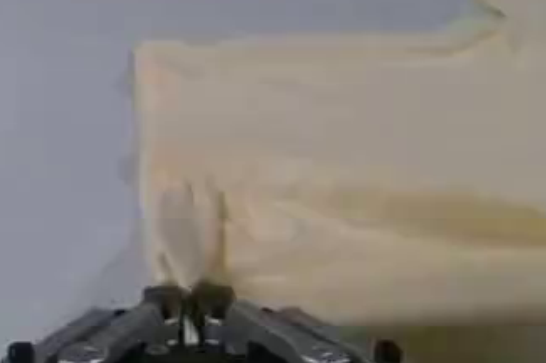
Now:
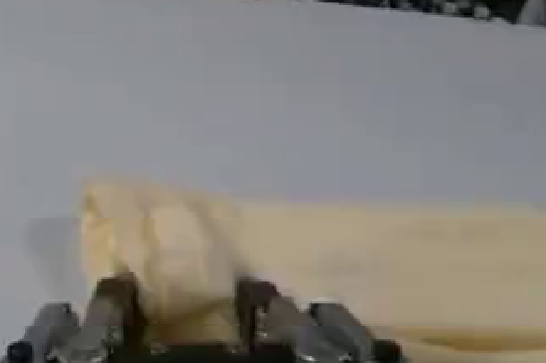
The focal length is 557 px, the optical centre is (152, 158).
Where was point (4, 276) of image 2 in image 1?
[107, 224]
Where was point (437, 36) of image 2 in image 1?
out of view
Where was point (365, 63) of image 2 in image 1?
out of view
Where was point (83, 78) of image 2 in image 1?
[122, 55]
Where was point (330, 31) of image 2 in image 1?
out of view
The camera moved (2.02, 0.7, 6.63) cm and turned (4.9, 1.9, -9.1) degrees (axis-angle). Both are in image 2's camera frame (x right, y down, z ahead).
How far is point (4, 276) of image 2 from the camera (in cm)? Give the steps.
In image 1: (107, 224)
Lens distortion: small
Without the rotation = (107, 224) rotated by (-4.9, -1.9, 9.1) degrees = (74, 263)
Parallax in x = 74 - 4 = 70 px
Pixels from centre = 74 - 152 = -78 px
Depth = (focal length * move right - pixels from centre * move ahead) / parallax = (557 * 2.02 - (-78) * 6.63) / 70 = (1125.14 - (-517.14)) / 70 = 1642.28 / 70 = 23.5 cm
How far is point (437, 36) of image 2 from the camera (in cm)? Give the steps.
In image 1: out of view, so can't triangulate
Depth by eye ≈ 55.3 cm
